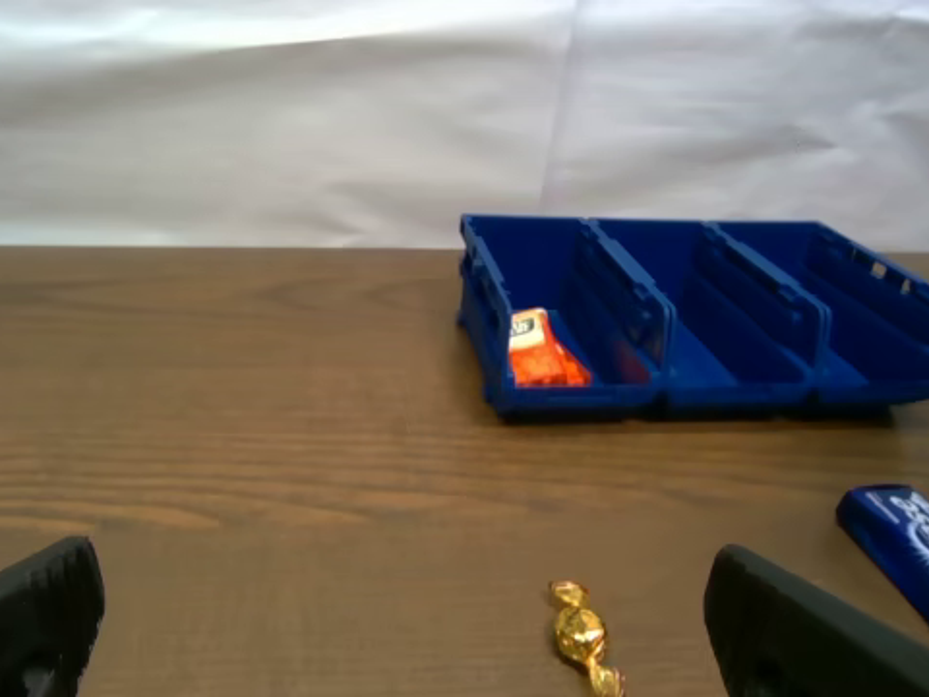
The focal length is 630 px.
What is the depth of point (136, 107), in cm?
51.7
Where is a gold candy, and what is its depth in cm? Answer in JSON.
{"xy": [579, 636], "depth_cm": 25.9}
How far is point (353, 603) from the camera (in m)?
0.28
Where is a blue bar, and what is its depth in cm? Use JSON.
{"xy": [928, 558], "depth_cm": 28.3}
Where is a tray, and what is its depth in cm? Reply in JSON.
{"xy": [715, 318], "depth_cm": 45.2}
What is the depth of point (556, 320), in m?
0.48
